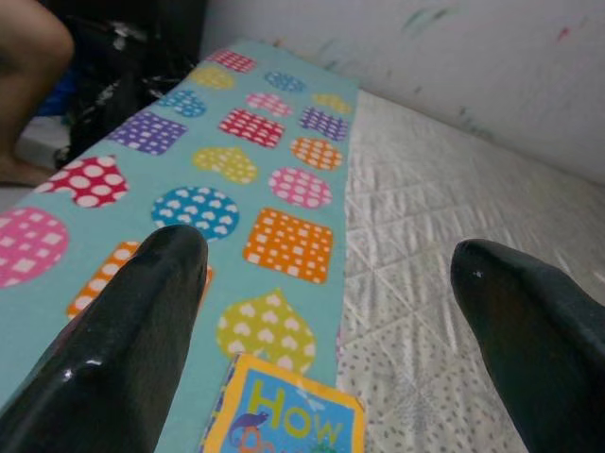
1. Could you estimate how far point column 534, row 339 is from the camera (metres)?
roughly 0.069 m
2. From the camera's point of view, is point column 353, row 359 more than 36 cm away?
yes
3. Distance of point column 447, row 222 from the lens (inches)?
roughly 33.7 in
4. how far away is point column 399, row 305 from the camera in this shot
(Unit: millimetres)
roughly 610 mm
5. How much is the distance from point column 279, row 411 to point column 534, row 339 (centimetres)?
roughly 39.2 cm
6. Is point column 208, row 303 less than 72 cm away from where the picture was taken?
yes
